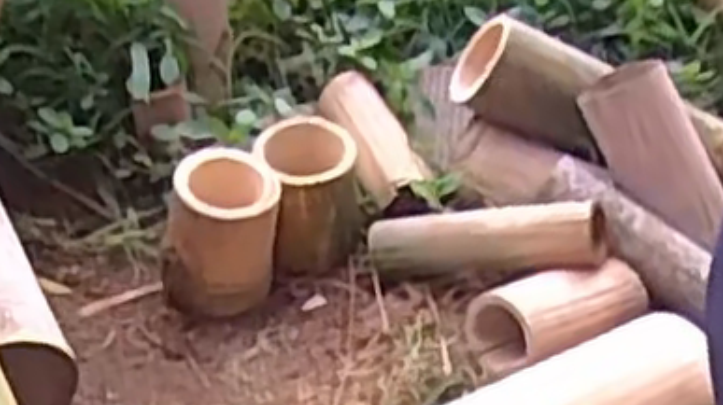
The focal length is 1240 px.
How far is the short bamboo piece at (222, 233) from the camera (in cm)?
94.9
